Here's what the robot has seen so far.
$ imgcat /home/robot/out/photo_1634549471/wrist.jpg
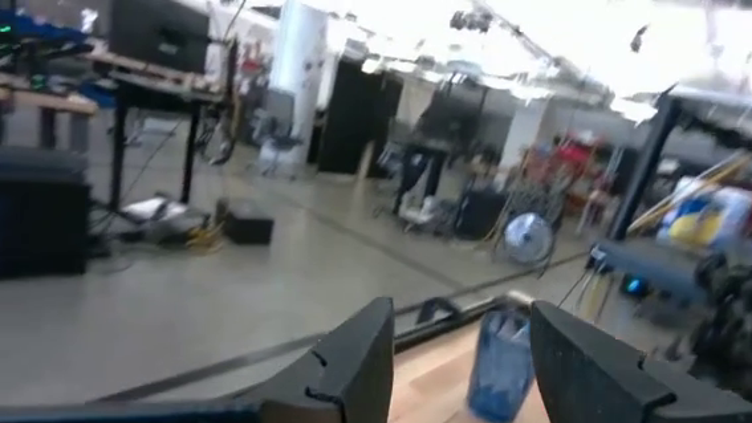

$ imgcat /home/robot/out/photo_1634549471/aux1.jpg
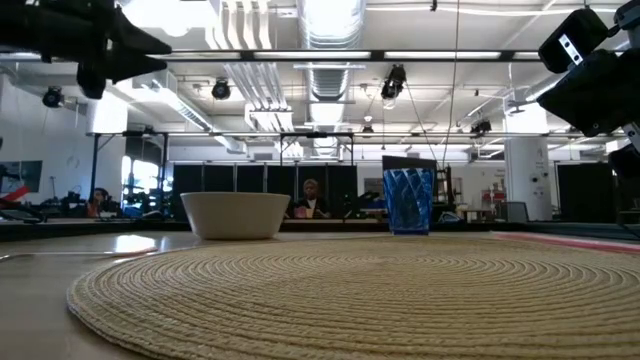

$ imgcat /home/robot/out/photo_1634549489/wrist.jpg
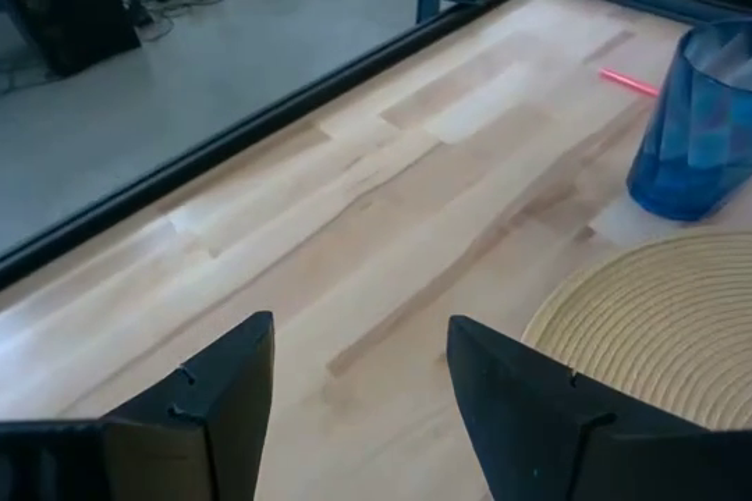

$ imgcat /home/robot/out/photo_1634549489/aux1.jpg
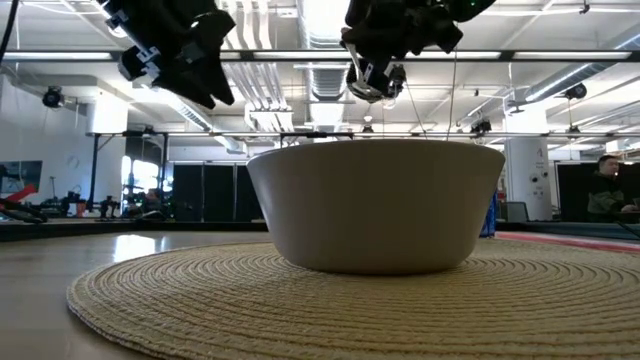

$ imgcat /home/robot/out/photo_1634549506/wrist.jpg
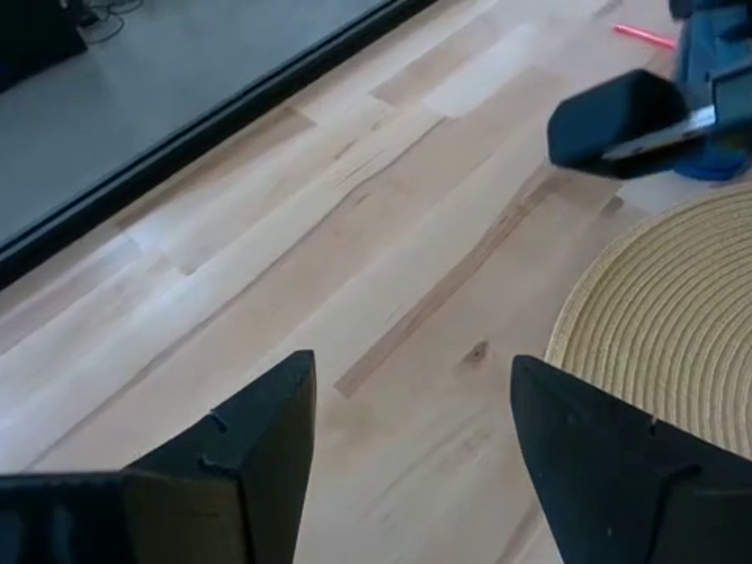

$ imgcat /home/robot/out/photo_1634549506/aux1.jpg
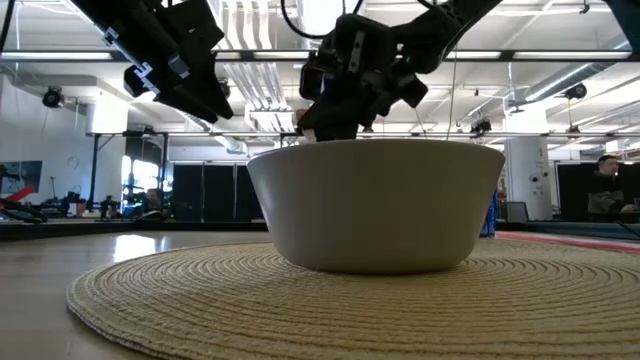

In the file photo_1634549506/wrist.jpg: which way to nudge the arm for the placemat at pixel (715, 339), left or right Right
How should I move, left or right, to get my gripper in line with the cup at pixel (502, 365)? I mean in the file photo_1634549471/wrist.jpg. Right
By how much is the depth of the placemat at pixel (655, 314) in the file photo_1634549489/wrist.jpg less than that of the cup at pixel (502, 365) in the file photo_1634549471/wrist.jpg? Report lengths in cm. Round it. 16 centimeters
